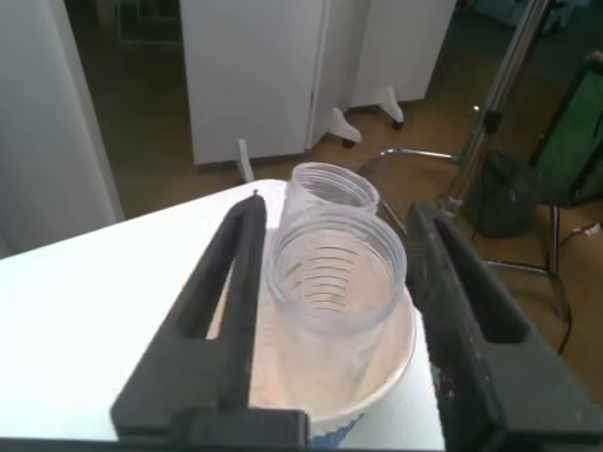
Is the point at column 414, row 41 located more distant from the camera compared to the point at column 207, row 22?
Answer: yes
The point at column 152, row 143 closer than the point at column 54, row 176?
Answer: no
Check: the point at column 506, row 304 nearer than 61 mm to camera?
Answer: no
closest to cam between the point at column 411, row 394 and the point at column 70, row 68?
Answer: point at column 411, row 394
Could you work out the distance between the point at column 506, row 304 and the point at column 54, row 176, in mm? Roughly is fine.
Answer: 954
